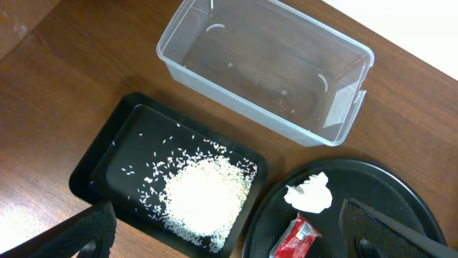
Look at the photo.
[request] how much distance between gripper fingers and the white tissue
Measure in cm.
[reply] 32.3
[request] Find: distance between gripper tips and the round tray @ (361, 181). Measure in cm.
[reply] 42.2
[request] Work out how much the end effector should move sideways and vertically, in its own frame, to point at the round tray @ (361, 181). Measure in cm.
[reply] right by 24.6; down by 20.5
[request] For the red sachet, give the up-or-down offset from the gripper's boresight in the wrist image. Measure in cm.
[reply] down by 26.7
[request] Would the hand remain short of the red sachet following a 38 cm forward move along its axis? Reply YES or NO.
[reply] NO
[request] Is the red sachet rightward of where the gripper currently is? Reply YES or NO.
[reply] YES
